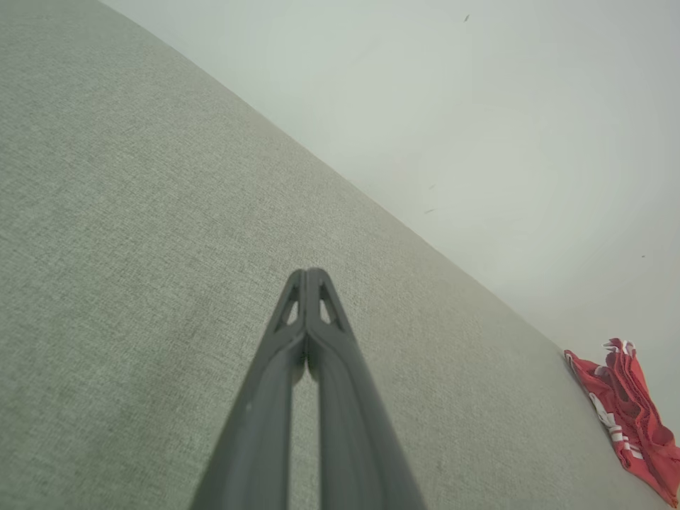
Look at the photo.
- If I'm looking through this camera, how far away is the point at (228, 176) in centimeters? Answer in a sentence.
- The camera sees the point at (228, 176) at a depth of 26.5 cm.
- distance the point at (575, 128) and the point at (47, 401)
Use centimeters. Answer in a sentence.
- The straight-line distance between the point at (575, 128) and the point at (47, 401) is 75.8 cm.
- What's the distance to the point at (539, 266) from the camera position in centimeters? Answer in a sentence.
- The estimated depth of the point at (539, 266) from the camera is 75.1 cm.
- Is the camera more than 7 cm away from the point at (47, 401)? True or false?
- true
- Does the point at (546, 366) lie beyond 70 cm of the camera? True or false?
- false
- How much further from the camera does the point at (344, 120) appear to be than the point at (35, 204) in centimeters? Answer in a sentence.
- Relative to the camera, the point at (344, 120) is deeper than the point at (35, 204) by 45.0 cm.
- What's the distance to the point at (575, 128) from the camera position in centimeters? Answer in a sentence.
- Relative to the camera, the point at (575, 128) sits at a depth of 61.0 cm.
